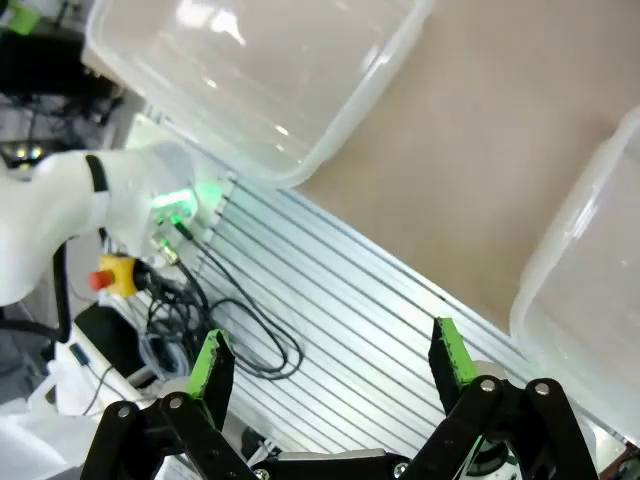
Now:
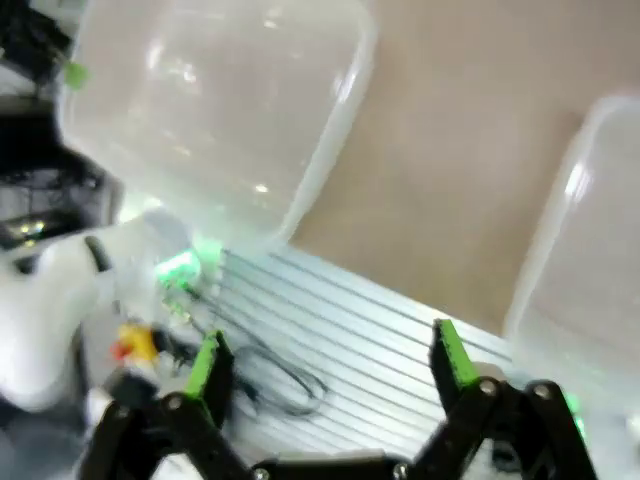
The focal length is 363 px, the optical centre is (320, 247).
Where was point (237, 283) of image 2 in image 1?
[231, 231]
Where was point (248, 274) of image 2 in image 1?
[242, 227]
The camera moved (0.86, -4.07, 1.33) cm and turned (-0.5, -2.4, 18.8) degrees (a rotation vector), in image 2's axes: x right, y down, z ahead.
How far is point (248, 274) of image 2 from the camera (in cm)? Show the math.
Same point in image 1: (242, 227)
Lens distortion: small
Without the rotation = (242, 227) rotated by (0.5, 2.4, -18.8) degrees = (255, 248)
Shift in y = 248 - 274 = -26 px
Pixels from centre = 248 - 247 = 1 px
Depth = (focal length × move down - pixels from centre × move ahead) / shift = (363 × (-4.07) - 1 × 1.33) / (-26) = (-1477.41 - 1.33) / (-26) = -1478.74 / (-26) = 56.9 cm
